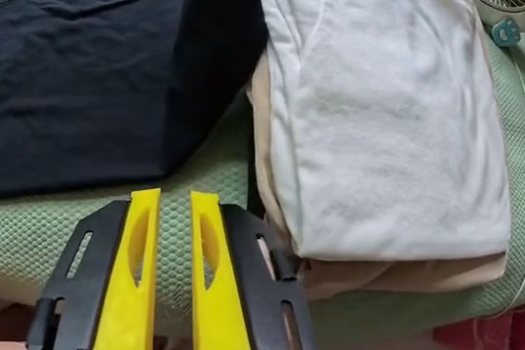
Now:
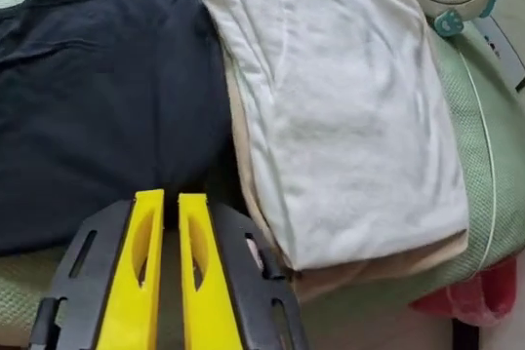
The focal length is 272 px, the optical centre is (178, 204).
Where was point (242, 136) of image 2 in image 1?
[263, 106]
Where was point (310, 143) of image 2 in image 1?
[336, 117]
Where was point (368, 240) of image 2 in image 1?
[392, 237]
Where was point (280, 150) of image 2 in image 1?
[300, 121]
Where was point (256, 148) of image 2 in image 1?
[276, 118]
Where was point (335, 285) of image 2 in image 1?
[347, 284]
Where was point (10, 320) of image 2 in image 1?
[11, 271]
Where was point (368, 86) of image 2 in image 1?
[408, 66]
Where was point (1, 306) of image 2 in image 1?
[5, 256]
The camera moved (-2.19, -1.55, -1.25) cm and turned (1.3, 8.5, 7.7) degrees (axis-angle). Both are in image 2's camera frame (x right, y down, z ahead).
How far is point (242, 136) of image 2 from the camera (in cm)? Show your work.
Match in image 1: (263, 106)
Lens distortion: too large to triangulate
Estimated depth: about 17.1 cm
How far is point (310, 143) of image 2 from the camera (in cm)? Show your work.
Match in image 1: (336, 117)
Lens distortion: too large to triangulate
Estimated depth: about 14.9 cm
